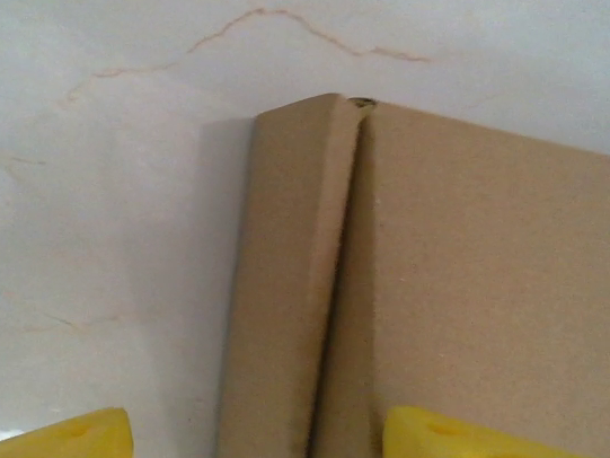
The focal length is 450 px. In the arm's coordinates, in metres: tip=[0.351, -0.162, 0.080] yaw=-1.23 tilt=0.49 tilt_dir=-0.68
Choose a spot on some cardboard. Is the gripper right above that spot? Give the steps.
Cardboard: at (306, 140)
Where the gripper would land: (181, 336)
Offset right in the image ≈ 0.025 m
Offset up in the image ≈ 0.060 m
Image right, in the arm's axes = (cos(yaw), sin(yaw)) = (cos(-1.23), sin(-1.23)) = (0.334, -0.942)
Image up, in the arm's axes = (-sin(yaw), cos(yaw)) = (0.942, 0.334)
Move = offset right · image right + offset up · image up = 0.025 · (0.334, -0.942) + 0.060 · (0.942, 0.334) = (0.065, -0.004) m
Goal = tip + move = (0.351, -0.162) + (0.065, -0.004) = (0.416, -0.166) m
Length of the move = √(0.065² + (-0.004)²) = 0.065 m
Lined up (within 0.02 m)? 0.065 ≥ 0.02, so no
